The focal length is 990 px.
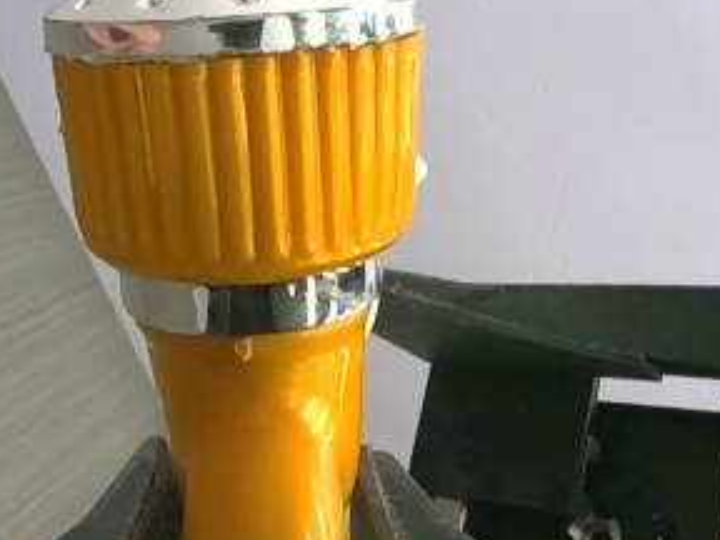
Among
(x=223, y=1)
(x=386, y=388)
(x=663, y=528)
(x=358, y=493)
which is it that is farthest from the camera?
(x=386, y=388)

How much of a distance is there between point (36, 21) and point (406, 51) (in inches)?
31.78

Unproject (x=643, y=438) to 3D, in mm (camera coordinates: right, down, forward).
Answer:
(75, 45, 264)

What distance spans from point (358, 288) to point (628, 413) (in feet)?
0.607

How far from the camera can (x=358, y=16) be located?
0.088 metres

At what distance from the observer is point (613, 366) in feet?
0.796

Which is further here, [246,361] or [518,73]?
[518,73]

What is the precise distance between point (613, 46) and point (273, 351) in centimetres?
70.1

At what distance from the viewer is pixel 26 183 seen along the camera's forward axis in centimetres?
76.4

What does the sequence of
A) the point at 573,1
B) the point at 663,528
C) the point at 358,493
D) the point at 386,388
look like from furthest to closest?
the point at 386,388 → the point at 573,1 → the point at 663,528 → the point at 358,493

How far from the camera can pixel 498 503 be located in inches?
10.35

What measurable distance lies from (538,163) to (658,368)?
1.778 ft

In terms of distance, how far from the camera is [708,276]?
2.491ft

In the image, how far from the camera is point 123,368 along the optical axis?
784 millimetres

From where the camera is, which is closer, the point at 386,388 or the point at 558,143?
the point at 558,143

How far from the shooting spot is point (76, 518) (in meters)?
0.639

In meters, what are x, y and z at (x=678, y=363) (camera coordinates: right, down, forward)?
(0.075, 0.023, 0.237)

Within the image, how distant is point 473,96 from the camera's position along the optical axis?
0.772m

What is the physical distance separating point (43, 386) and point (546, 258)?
0.392 metres

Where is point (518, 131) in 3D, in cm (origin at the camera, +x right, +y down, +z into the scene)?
(12.0, -10.5, 77.0)

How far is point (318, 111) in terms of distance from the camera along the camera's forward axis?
8.9 centimetres

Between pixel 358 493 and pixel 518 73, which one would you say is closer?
pixel 358 493

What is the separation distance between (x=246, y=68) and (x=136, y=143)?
12mm
